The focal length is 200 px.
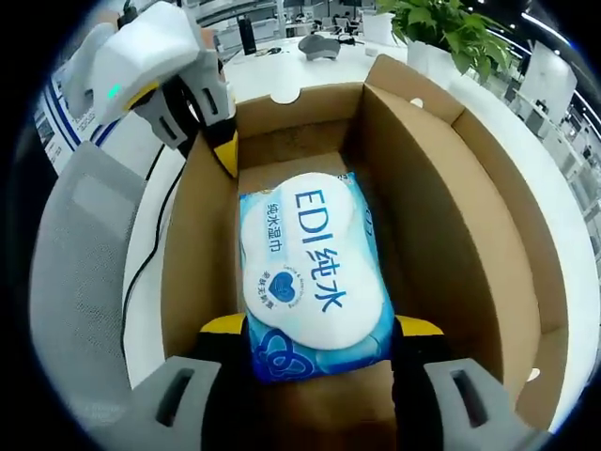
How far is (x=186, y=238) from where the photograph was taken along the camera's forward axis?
10.1cm

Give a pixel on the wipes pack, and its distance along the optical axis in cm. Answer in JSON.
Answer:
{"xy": [315, 277], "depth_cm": 9.9}

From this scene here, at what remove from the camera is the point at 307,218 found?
11.5 cm

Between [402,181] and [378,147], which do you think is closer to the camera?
[402,181]

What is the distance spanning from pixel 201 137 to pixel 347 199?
129 millimetres

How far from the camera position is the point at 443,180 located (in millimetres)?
89

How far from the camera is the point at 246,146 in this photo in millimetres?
186

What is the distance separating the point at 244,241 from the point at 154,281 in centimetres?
15.6

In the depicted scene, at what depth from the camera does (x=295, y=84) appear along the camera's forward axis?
0.351m

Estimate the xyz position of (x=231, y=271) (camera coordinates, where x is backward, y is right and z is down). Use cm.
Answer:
(-15.7, -7.2, 3.5)

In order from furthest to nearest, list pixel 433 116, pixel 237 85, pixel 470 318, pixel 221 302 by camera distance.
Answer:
pixel 237 85 → pixel 433 116 → pixel 221 302 → pixel 470 318

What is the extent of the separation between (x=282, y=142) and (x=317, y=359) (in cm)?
19.5

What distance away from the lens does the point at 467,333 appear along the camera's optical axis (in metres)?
0.071

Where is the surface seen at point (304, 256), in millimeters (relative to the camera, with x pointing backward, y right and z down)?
(-105, -6, 14)

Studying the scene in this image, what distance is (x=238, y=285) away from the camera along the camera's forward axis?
15.8 centimetres

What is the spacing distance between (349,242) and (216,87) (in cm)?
14.8

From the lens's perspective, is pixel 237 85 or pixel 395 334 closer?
pixel 395 334

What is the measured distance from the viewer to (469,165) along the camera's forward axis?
0.429ft
